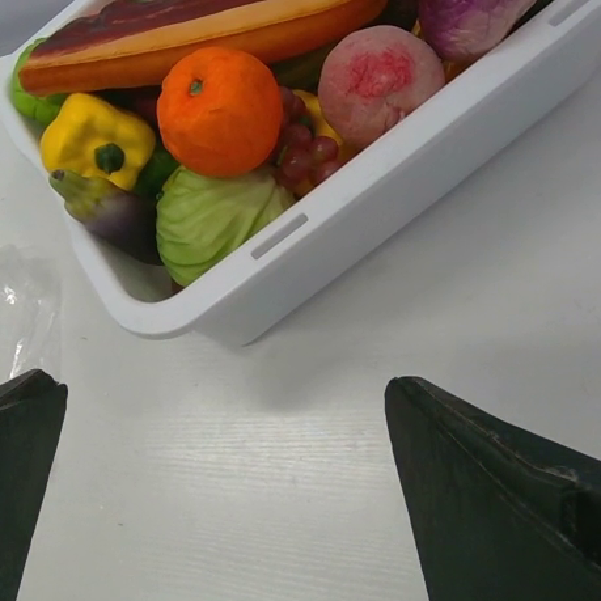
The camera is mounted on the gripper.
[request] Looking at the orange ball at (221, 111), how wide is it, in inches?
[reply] 2.8
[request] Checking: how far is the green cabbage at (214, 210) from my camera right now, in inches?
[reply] 13.7
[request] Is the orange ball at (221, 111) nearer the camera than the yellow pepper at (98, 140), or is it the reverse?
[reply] orange ball
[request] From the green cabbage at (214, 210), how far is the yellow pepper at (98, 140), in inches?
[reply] 4.0
